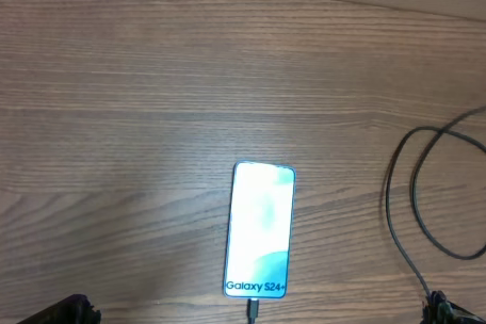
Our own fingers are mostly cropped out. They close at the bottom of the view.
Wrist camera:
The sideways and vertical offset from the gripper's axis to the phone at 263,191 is 0.1 cm right and 11.0 cm down.
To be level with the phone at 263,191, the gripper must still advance 30.4 cm.
